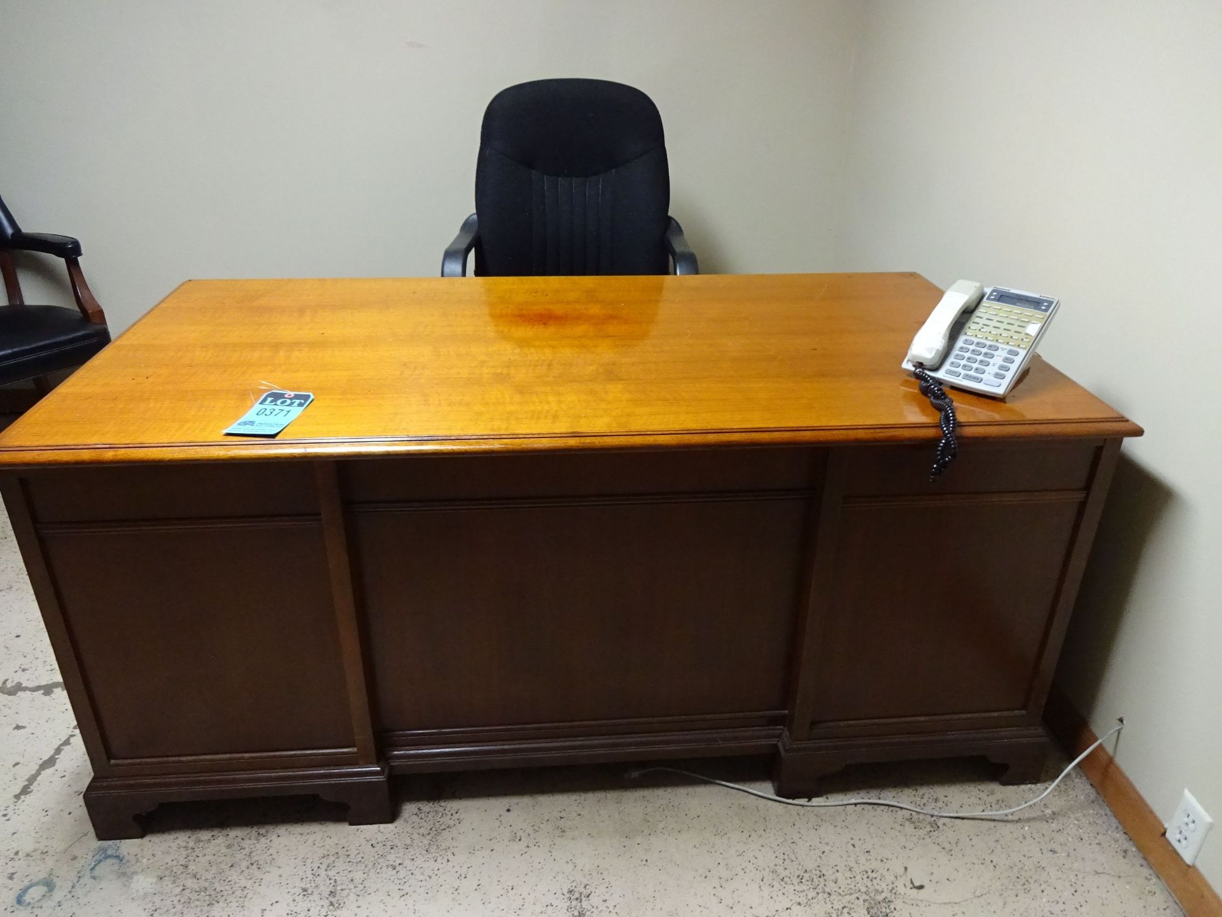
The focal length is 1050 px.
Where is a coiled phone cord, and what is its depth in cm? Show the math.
Pixel: (944, 421)
Edges: (924, 367), (946, 469)
Size in the image = sqrt((946 - 924)**2 + (469 - 367)**2) = 104 px
True size ~ 16.5 cm
Depth = focal length * true size / size in the image = 1050 * 16.5 / 104 = 166.6 cm
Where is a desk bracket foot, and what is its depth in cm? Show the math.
Pixel: (305, 781)
Edges: (84, 801), (387, 786)
Size in the image = sqrt((387 - 84)**2 + (801 - 786)**2) = 303 px
True size ~ 54.8 cm
Depth = focal length * true size / size in the image = 1050 * 54.8 / 303 = 189.9 cm
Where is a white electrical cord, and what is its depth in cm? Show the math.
Pixel: (890, 801)
Edges: (626, 775), (1121, 728)
Size in the image = sqrt((1121 - 626)**2 + (775 - 728)**2) = 497 px
True size ~ 93.7 cm
Depth = focal length * true size / size in the image = 1050 * 93.7 / 497 = 198.0 cm
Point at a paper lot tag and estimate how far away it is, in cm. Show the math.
Pixel: (272, 413)
Edges: (228, 434), (312, 394)
Size in the image = sqrt((312 - 228)**2 + (434 - 394)**2) = 93 px
True size ~ 14.9 cm
Depth = focal length * true size / size in the image = 1050 * 14.9 / 93 = 168.2 cm
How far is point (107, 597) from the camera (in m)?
1.727
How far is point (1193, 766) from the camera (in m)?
1.776
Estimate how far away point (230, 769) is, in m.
1.897
